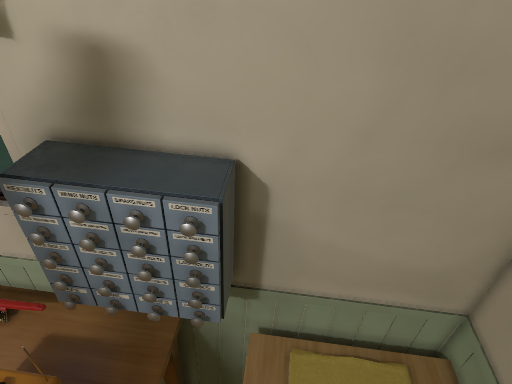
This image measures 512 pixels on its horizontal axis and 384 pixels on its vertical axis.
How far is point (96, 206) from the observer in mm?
608

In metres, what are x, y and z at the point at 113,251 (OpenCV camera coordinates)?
(-0.300, 0.125, 0.679)

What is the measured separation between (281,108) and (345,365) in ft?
2.525

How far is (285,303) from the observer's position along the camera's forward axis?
988 millimetres

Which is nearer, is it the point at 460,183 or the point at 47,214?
the point at 47,214

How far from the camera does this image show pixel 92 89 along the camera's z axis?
0.650 meters

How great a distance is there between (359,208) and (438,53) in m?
0.348

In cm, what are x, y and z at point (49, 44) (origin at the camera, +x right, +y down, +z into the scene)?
(-38.8, -27.7, 60.6)

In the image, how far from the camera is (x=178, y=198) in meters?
0.586

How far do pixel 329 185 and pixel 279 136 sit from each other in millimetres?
163

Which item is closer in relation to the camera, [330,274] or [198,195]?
[198,195]

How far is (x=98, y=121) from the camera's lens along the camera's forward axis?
2.269ft

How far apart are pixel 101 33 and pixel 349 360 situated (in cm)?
103.0

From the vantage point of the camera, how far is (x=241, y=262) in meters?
0.906

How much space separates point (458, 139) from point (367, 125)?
17.7 centimetres

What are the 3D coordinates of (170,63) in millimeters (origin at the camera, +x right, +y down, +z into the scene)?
(-159, -239, 602)

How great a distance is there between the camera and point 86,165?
25.44 inches

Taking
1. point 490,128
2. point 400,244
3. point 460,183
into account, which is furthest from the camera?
point 400,244

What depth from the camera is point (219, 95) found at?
0.628 metres

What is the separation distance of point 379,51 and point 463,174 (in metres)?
0.321

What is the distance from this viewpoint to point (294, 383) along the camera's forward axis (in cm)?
89.6

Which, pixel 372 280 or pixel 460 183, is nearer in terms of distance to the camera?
pixel 460 183

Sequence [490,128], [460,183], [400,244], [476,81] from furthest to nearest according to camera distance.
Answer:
[400,244] > [460,183] > [490,128] > [476,81]
